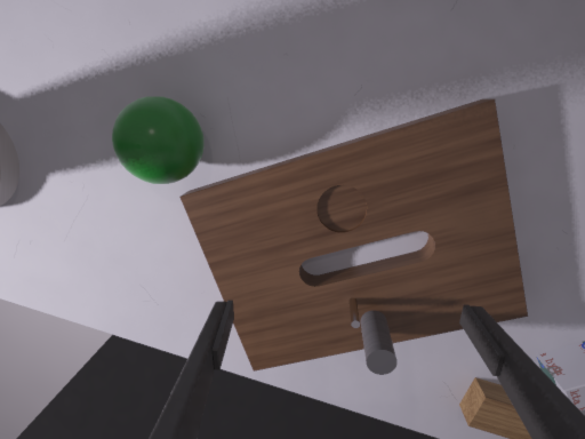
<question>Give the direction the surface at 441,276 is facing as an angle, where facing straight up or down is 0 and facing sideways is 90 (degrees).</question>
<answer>0 degrees</answer>
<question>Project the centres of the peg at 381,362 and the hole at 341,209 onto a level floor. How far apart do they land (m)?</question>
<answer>0.094 m</answer>
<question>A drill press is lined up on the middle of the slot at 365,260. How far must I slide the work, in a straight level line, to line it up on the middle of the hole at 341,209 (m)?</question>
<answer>0.042 m</answer>
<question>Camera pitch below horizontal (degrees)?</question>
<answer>71 degrees</answer>
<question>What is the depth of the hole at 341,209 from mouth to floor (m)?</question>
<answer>0.004 m</answer>
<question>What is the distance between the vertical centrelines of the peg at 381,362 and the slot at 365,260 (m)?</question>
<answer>0.052 m</answer>
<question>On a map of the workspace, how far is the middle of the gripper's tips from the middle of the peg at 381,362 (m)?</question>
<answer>0.080 m</answer>
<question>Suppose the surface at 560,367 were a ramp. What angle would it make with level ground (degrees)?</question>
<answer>90 degrees</answer>
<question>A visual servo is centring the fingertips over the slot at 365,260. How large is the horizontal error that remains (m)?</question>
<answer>0.030 m</answer>
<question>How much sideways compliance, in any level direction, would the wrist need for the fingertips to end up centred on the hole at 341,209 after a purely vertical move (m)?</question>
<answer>0.014 m</answer>
